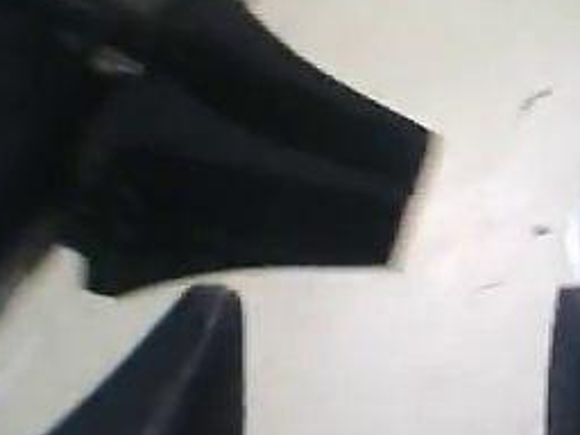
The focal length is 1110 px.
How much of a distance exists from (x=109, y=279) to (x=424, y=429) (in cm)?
19.7

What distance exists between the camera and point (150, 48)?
0.243m

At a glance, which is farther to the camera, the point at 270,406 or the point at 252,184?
the point at 270,406

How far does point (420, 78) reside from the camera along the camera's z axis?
1.702 ft

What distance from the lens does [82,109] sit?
250 mm

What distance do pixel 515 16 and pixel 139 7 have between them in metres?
0.288

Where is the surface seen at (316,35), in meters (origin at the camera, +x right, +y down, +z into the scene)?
(0.013, -0.096, 0.589)

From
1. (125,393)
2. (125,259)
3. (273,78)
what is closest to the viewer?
(125,393)

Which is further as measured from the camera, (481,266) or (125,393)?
(481,266)

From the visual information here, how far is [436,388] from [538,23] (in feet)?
0.549

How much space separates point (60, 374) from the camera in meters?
0.590

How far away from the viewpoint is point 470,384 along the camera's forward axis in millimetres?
422

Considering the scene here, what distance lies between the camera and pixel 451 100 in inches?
19.60

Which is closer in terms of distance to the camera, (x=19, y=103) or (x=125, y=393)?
(x=125, y=393)

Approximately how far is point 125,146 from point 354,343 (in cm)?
23.8

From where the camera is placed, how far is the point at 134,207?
255 mm

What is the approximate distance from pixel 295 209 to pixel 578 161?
0.725 feet

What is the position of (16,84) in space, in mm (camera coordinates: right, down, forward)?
(-60, -30, 253)

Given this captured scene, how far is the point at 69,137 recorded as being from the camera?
250 mm

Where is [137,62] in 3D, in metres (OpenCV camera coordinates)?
(-0.033, -0.034, 0.247)

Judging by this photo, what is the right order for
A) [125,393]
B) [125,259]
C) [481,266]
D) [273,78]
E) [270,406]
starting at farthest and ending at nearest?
[270,406]
[481,266]
[125,259]
[273,78]
[125,393]

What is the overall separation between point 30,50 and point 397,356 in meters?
0.241

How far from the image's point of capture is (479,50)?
0.500 meters
